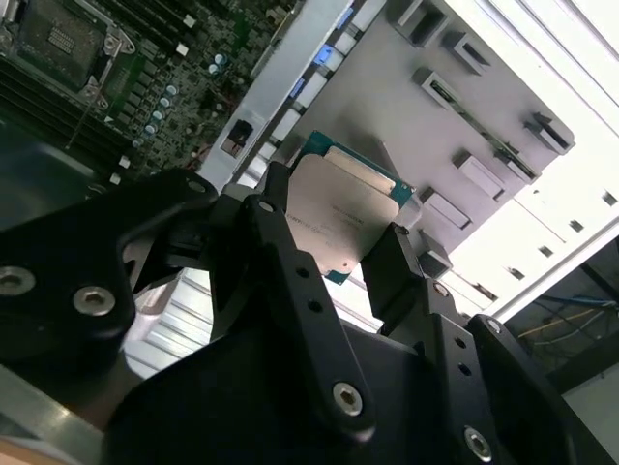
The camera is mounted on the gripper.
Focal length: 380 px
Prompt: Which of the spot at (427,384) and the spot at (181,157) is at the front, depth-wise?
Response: The spot at (427,384).

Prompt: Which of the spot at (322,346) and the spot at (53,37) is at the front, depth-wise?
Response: The spot at (322,346).

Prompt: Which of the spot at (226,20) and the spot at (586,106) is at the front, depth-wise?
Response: The spot at (226,20).

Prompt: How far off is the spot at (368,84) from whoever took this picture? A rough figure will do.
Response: 13 inches.

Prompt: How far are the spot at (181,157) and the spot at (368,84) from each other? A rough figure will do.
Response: 7 inches.

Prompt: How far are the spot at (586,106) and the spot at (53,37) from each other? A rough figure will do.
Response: 18 inches.

